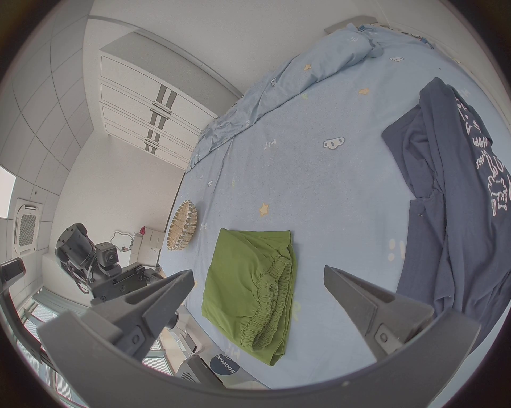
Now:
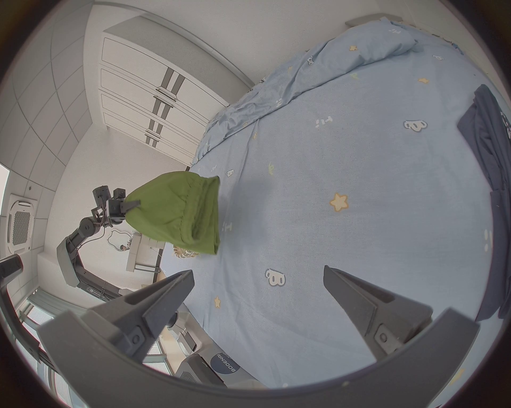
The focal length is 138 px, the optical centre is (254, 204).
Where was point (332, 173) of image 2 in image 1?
[264, 187]
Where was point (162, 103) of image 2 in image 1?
[158, 116]
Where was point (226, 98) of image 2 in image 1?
[215, 111]
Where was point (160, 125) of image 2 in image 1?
[157, 134]
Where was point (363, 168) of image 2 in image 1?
[283, 184]
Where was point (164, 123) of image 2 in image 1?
[161, 133]
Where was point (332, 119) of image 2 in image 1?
[275, 142]
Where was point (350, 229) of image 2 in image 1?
[266, 229]
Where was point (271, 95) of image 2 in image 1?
[242, 115]
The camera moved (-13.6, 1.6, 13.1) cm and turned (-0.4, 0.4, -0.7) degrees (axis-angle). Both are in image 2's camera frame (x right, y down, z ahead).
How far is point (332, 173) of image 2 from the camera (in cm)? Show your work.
Same point in image 1: (264, 187)
Lens distortion: too large to triangulate
Depth ~ 26.1 cm
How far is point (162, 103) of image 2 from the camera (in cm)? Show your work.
Same point in image 1: (158, 116)
Lens distortion: too large to triangulate
Depth ~ 107.9 cm
